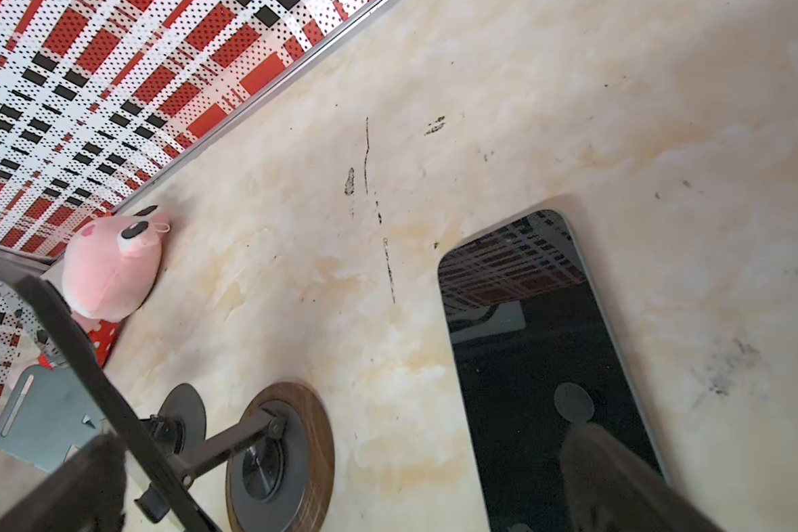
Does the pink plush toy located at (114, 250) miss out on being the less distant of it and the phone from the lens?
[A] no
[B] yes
B
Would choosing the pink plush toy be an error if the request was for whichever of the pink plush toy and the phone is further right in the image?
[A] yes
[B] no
A
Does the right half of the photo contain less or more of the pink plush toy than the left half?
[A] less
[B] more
A
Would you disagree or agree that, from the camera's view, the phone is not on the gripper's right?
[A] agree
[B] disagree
B
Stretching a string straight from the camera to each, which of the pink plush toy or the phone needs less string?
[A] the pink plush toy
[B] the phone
B
